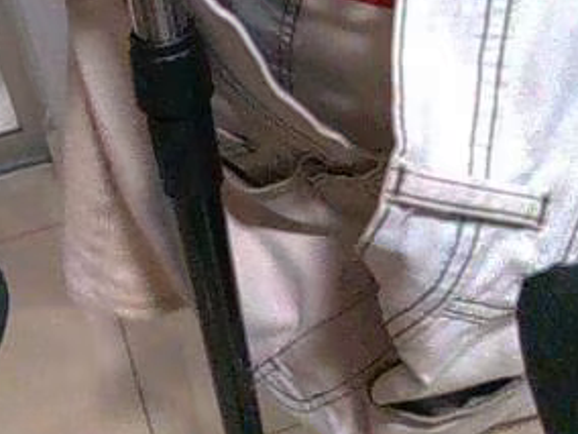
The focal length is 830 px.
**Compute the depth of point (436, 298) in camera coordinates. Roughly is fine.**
30 centimetres

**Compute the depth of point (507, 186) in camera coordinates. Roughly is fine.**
28 centimetres

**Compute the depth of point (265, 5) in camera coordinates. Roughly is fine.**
37 centimetres

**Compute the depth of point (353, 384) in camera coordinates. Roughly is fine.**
42 centimetres

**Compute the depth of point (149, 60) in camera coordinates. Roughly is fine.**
33 centimetres

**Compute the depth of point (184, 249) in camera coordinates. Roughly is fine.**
40 centimetres

